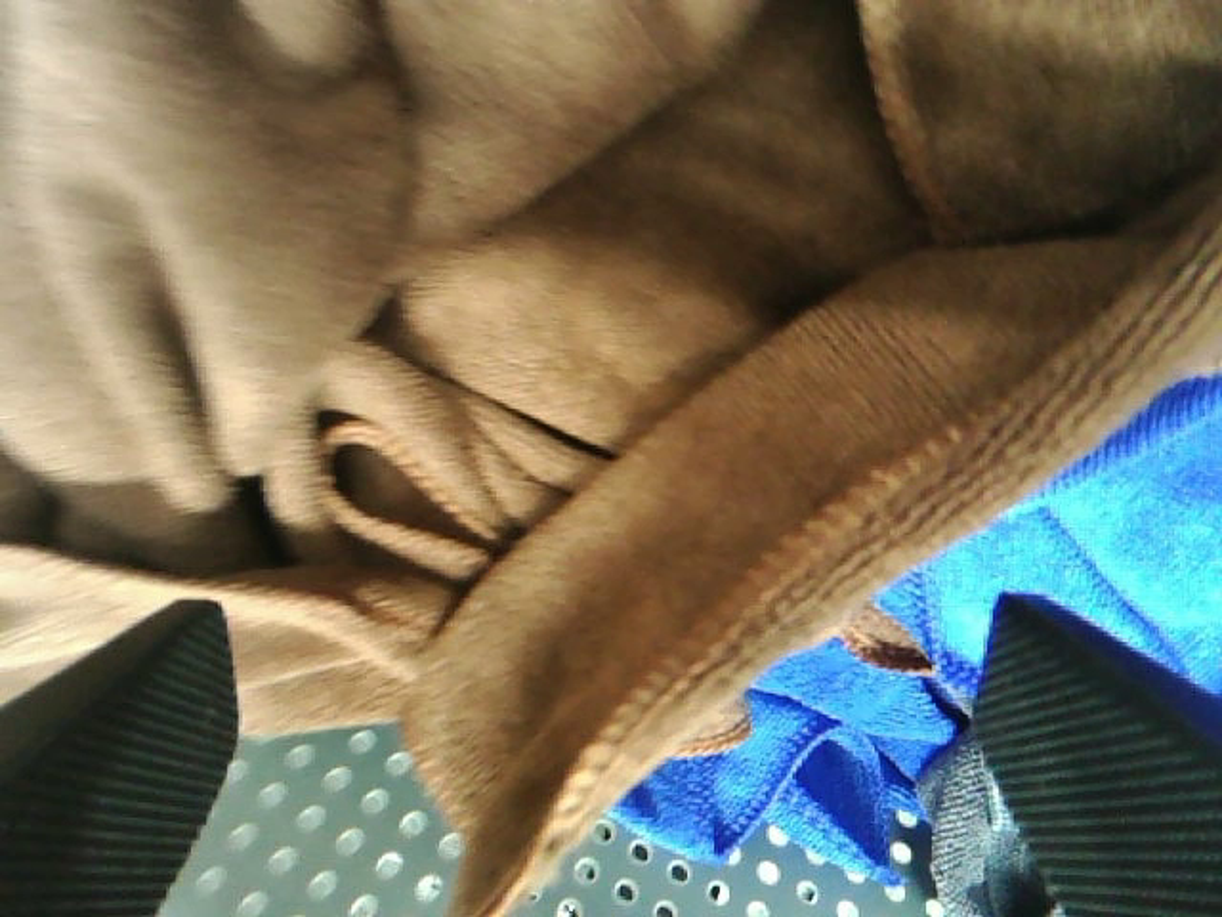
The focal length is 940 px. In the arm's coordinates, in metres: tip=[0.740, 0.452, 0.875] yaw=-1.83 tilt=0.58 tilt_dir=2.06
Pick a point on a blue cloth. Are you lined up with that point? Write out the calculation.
Blue cloth: at (1127, 516)
Going straight down, the gripper lands at: (606, 664)
Gap right in the picture ≈ 0.060 m
Gap up in the picture ≈ -0.005 m (measured in the arm's xy plane; from this camera angle, the point appears above the landing spot)
Picture right, in the arm's axes = (cos(yaw), sin(yaw)) = (cos(-1.83), sin(-1.83)) = (-0.256, -0.967)
Picture up, in the arm's axes = (-sin(yaw), cos(yaw)) = (0.967, -0.256)
Move = gap right × picture right + gap up × picture up = 0.060 × (-0.256, -0.967) + (-0.005) × (0.967, -0.256) = (-0.020, -0.057) m
Goal = tip + move = (0.740, 0.452) + (-0.020, -0.057) = (0.720, 0.395) m
Distance to move = √((-0.020)² + (-0.057)²) = 0.060 m
Lined up (within 0.02 m)? 0.060 ≥ 0.02, so no
